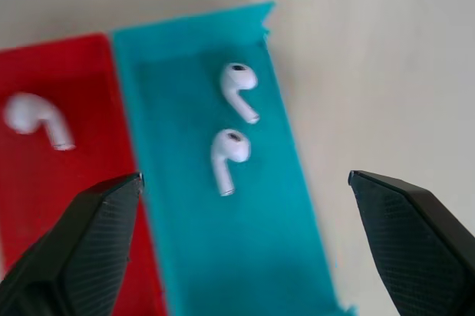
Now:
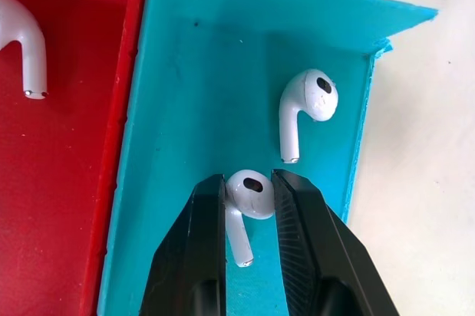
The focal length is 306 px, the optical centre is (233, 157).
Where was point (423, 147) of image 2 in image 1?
[324, 87]
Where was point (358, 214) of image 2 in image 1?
[302, 144]
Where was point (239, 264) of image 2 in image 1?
[224, 192]
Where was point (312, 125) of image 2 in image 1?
[245, 95]
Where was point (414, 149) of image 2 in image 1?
[319, 89]
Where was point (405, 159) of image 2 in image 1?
[315, 98]
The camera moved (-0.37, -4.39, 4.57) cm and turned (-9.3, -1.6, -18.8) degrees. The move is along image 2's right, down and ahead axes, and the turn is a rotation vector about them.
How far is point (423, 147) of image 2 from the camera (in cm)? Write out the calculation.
Match in image 1: (324, 87)
Lens distortion: small
With the camera's turn undone = (324, 87) rotated by (9.3, 1.6, 18.8) degrees = (365, 69)
Parallax in y = 69 - 147 = -78 px
Pixels from centre = 69 - 157 = -88 px
Depth = (focal length * move down - pixels from centre * move ahead) / parallax = (306 * (-4.39) - (-88) * 4.57) / (-78) = (-1343.34 - (-402.16)) / (-78) = -941.18 / (-78) = 12.1 cm
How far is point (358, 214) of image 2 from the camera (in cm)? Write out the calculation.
Match in image 1: (302, 144)
Lens distortion: small
With the camera's turn undone = (302, 144) rotated by (9.3, 1.6, 18.8) degrees = (321, 119)
Parallax in y = 119 - 214 = -95 px
Pixels from centre = 119 - 157 = -38 px
Depth = (focal length * move down - pixels from centre * move ahead) / parallax = (306 * (-4.39) - (-38) * 4.57) / (-95) = (-1343.34 - (-173.66)) / (-95) = -1169.68 / (-95) = 12.3 cm
